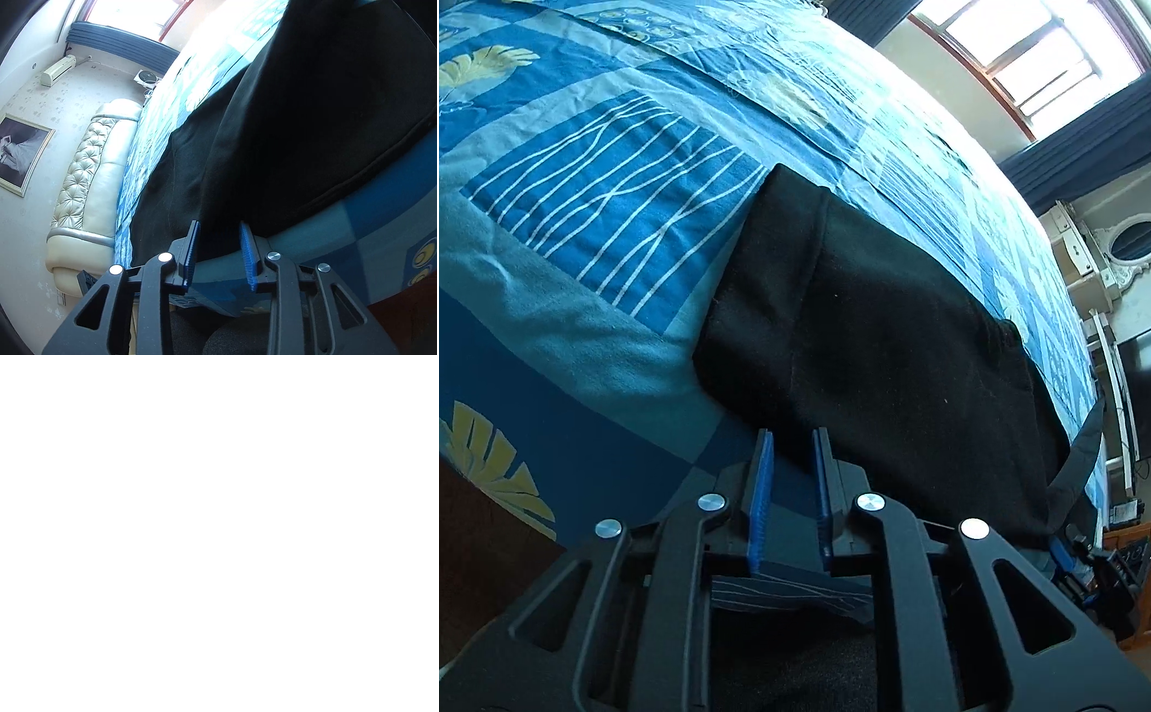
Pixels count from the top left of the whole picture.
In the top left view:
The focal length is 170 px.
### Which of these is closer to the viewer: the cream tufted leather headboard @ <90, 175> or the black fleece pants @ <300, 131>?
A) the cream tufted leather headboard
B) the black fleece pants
B)

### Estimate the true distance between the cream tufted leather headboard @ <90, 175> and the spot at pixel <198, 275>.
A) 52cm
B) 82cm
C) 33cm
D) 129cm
D)

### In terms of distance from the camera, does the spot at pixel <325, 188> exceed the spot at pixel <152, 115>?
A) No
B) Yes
A)

